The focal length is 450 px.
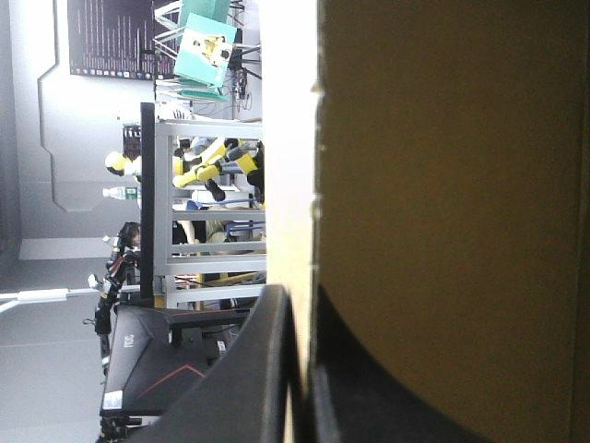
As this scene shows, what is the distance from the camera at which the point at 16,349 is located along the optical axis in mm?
3330

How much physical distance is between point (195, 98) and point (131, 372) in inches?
89.83

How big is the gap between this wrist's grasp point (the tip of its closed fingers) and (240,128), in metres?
1.682

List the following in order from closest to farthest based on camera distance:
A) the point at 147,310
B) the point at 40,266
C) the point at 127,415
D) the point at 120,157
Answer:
the point at 127,415 < the point at 147,310 < the point at 120,157 < the point at 40,266

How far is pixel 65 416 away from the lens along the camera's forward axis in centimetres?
272.2

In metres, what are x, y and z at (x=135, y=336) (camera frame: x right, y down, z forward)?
(-0.480, 0.427, 1.420)

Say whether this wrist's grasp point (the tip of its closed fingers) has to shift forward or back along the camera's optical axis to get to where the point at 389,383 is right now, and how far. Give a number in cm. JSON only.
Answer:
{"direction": "back", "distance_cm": 4.7}

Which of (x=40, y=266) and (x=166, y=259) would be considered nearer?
(x=166, y=259)

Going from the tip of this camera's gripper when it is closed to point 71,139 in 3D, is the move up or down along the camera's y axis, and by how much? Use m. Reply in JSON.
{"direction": "up", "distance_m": 0.721}

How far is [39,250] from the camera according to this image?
5394mm

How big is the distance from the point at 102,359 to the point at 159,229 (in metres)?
0.560

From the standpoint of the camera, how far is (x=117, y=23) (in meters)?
5.376

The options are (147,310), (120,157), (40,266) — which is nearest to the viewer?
(147,310)

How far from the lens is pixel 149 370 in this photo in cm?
125.6

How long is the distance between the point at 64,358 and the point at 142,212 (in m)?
2.168

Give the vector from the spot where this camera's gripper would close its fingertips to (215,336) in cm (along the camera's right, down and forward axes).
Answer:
(-23.8, 39.7, 130.1)

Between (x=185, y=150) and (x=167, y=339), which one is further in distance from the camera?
(x=185, y=150)

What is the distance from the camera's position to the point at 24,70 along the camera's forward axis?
518.5 centimetres

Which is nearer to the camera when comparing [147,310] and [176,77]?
[147,310]

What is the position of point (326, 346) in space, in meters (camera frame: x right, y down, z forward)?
(0.007, 0.028, 0.085)

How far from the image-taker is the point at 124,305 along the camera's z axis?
5.366 feet

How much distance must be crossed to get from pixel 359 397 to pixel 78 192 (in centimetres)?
596.5

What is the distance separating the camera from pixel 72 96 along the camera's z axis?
17.481 feet

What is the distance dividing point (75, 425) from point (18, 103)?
3930 millimetres

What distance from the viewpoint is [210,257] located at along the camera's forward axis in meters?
1.846

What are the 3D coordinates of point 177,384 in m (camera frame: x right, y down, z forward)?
(-0.297, 0.486, 1.201)

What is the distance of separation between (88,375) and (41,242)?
2.853 m
